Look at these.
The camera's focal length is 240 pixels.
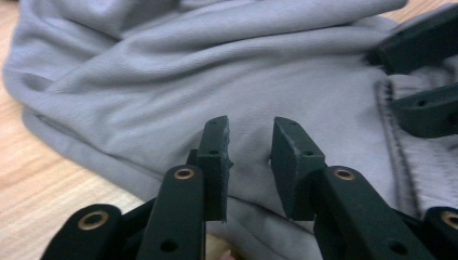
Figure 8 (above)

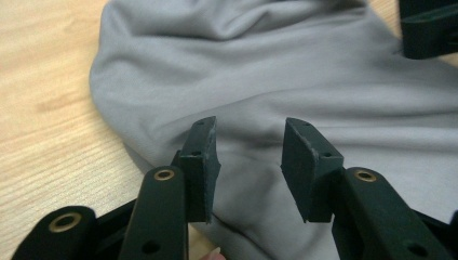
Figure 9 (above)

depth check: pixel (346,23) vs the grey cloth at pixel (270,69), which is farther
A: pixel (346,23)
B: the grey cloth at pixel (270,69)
A: pixel (346,23)
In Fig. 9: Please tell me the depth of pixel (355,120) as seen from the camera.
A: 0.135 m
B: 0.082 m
A: 0.135 m
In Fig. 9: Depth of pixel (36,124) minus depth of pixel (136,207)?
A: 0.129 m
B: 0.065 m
B: 0.065 m
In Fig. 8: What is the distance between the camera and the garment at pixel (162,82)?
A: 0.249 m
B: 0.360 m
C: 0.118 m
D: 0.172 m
C: 0.118 m
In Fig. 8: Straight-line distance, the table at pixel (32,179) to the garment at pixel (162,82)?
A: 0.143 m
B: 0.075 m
B: 0.075 m
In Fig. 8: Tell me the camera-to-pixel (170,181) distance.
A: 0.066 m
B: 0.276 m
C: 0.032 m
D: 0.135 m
A: 0.066 m
